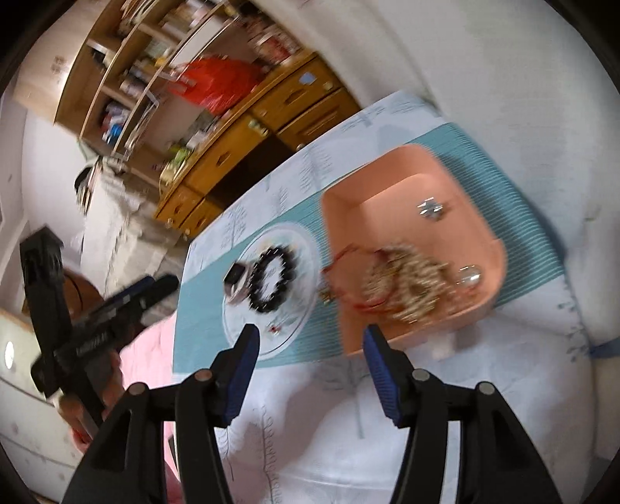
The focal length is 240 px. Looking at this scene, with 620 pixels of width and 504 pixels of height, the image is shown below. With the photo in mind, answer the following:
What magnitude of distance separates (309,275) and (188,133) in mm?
1512

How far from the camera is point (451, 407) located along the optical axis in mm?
62

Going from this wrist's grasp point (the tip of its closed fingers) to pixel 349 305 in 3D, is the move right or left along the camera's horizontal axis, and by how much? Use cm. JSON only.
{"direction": "right", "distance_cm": 2.9}

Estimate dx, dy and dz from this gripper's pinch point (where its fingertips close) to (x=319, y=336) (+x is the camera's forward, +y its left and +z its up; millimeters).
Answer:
(107, -8, -35)

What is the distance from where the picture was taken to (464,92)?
0.14 metres

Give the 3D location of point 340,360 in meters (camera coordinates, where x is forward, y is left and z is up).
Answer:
(0.210, -0.028, -0.088)

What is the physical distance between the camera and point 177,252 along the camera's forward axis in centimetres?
130.7

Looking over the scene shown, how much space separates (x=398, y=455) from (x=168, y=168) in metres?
1.39

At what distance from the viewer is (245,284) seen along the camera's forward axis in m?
0.33

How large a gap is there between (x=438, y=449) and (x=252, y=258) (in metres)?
0.36

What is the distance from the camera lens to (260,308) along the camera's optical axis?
11.81 inches

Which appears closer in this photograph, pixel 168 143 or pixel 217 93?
pixel 217 93

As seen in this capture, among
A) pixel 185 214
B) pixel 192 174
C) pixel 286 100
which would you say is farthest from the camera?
pixel 185 214

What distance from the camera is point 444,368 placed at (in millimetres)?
150

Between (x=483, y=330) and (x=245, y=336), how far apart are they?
167mm

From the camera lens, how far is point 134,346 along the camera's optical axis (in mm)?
1189

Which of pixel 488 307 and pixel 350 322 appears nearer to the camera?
pixel 488 307

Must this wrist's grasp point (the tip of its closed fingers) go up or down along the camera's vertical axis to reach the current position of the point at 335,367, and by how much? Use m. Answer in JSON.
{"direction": "down", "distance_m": 0.059}

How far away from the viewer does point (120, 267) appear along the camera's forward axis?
1.34 meters

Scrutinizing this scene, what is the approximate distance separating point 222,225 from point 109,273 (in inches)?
68.77

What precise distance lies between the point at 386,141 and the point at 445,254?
0.624 ft

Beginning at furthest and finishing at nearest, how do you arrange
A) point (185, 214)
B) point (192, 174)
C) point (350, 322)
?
point (185, 214)
point (192, 174)
point (350, 322)

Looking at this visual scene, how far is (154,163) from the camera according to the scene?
1190mm

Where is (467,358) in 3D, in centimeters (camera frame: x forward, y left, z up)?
(14.1, -11.9, -6.9)

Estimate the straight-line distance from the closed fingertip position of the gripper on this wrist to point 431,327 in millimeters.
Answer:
73

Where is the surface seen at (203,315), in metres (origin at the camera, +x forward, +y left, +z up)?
(0.411, 0.204, -0.092)

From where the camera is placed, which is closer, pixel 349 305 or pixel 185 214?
pixel 349 305
